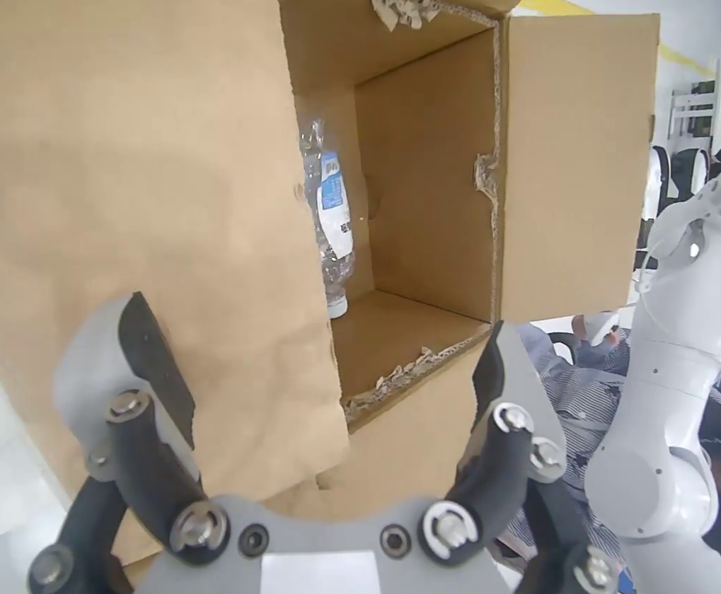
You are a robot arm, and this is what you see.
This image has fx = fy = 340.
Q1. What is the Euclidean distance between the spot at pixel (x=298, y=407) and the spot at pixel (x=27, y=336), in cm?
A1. They're about 10.7 centimeters apart.

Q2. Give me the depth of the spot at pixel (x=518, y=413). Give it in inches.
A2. Maybe 3.5 inches.

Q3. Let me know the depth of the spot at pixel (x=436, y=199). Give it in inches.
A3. 11.3 inches or so.

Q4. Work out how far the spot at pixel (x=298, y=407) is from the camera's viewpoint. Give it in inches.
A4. I'd say 6.3 inches.

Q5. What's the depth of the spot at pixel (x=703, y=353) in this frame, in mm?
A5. Maybe 378 millimeters.

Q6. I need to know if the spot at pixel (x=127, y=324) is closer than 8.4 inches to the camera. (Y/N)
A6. Y

